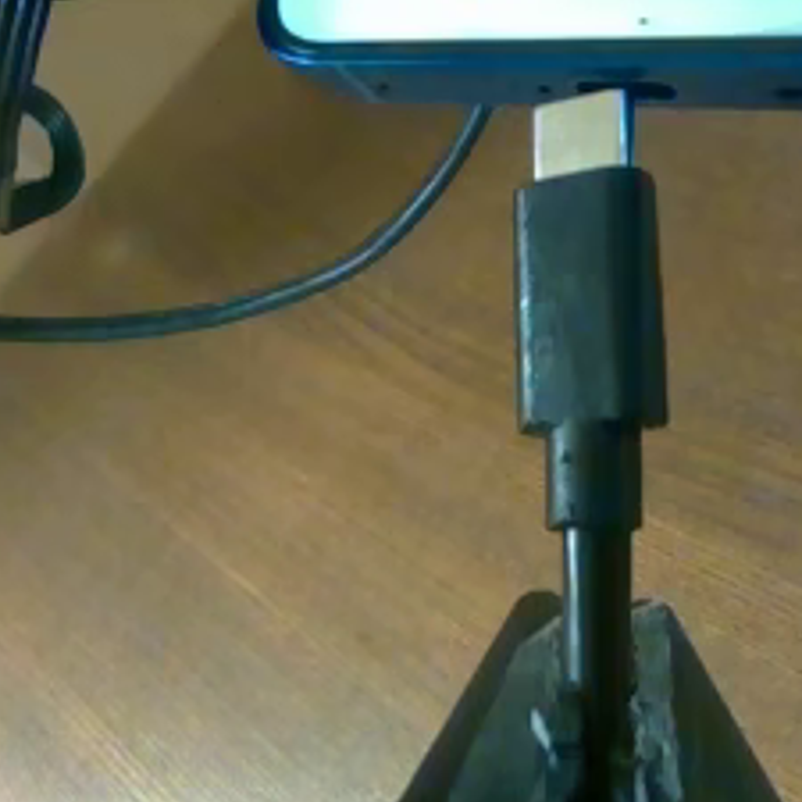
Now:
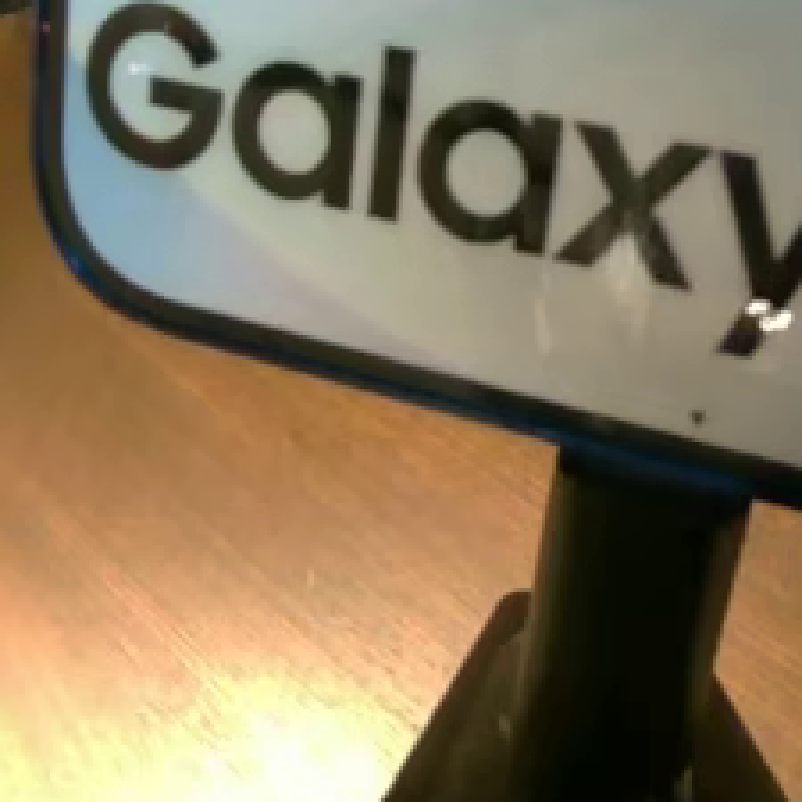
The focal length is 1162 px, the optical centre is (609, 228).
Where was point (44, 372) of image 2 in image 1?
[74, 560]
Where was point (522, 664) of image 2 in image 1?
on the gripper
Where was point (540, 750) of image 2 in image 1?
on the gripper
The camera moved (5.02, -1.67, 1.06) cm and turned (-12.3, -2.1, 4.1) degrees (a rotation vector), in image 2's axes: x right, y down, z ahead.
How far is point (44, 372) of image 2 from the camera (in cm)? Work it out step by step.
Same point in image 1: (74, 560)
Lens distortion: small
Corrected for the turn = (74, 560) rotated by (12.3, 2.1, -4.1) degrees = (160, 333)
Parallax in x = 160 − 44 = 116 px
Pixels from centre = 160 − 609 = -449 px
Depth = (focal length × move right − pixels from centre × move ahead) / parallax = (1162 × 5.02 − (-449) × 1.06) / 116 = (5833.24 − (-475.94)) / 116 = 6309.18 / 116 = 54.4 cm
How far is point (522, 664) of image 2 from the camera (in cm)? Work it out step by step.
Same point in image 1: it moves with the camera, so can't triangulate
Estimated depth ≈ 7.3 cm
